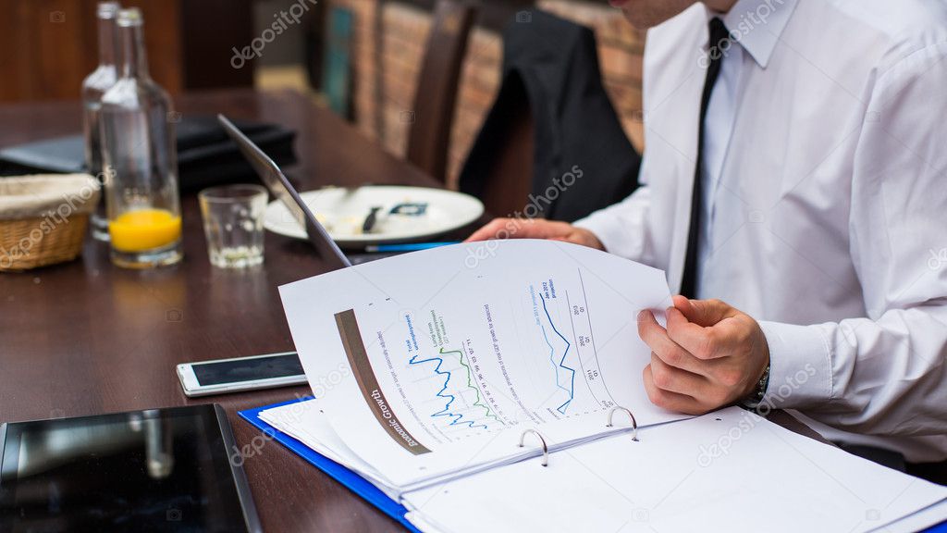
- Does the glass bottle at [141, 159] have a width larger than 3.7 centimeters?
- yes
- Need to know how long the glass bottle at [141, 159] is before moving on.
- 26 centimeters
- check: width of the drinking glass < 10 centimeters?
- yes
